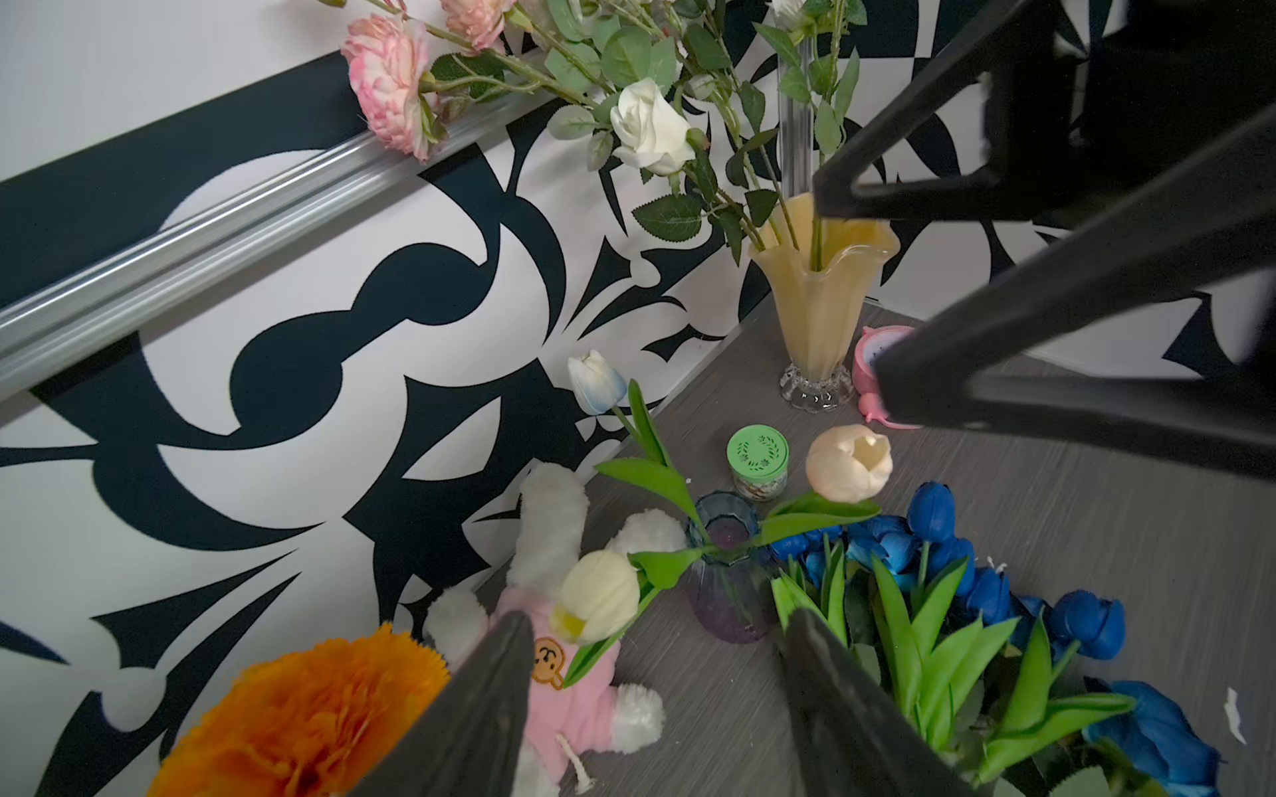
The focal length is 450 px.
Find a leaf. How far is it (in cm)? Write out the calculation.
Pixel: (666, 217)
Edge pixels: (642, 227), (700, 211)
Size in pixels = sqrt((700 - 642)^2 + (227 - 211)^2) = 60 px
Real size ≈ 4.7 cm
Depth = focal length * real size / size in pixels = 450 * 4.7 / 60 = 35.2 cm
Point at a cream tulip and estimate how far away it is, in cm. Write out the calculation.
Pixel: (848, 457)
Edge pixels: (805, 469), (891, 459)
Size in pixels = sqrt((891 - 805)^2 + (469 - 459)^2) = 87 px
Real size ≈ 3.7 cm
Depth = focal length * real size / size in pixels = 450 * 3.7 / 87 = 19.1 cm
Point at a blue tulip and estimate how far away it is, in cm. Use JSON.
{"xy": [1087, 618], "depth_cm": 31.8}
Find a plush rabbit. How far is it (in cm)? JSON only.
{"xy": [595, 715], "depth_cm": 36.7}
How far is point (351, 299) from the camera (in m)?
0.356
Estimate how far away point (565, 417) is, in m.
0.558
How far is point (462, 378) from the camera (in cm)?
44.7
